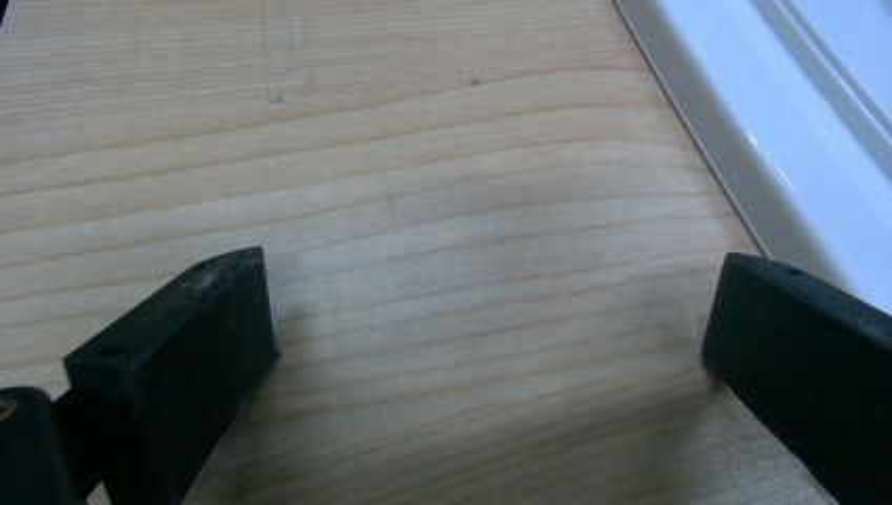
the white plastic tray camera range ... 0.115 m.
